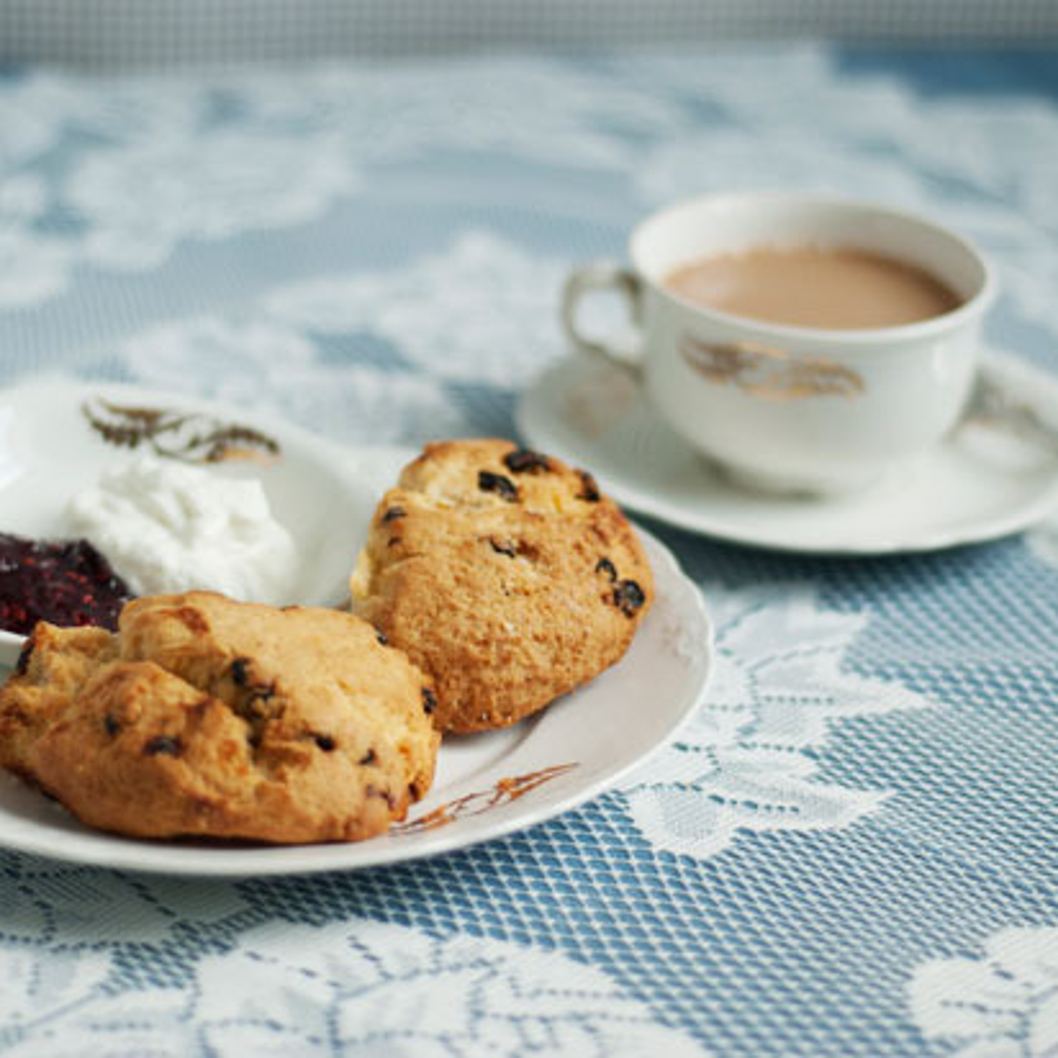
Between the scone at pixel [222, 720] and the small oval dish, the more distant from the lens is the small oval dish.
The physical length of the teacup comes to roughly 99 mm.
